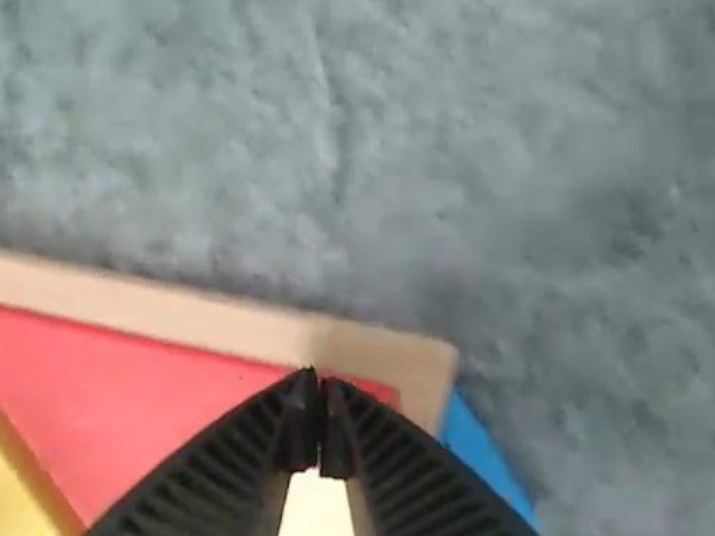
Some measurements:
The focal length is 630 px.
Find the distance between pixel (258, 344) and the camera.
12.4 centimeters
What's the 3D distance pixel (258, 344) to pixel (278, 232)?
2.4 centimeters
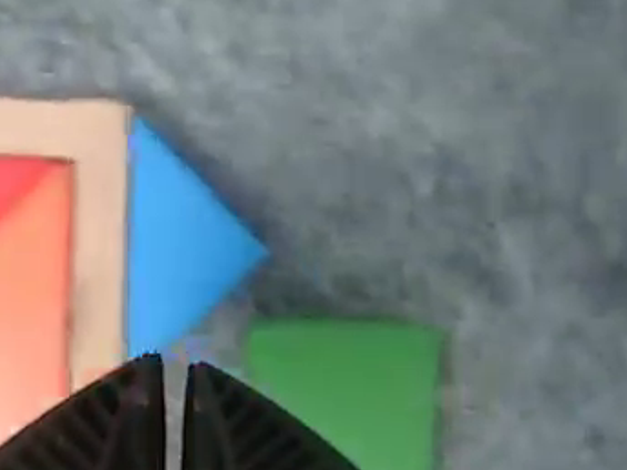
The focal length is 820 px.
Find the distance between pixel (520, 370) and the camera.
15.9 centimeters
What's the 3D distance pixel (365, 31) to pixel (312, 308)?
5.2 centimeters
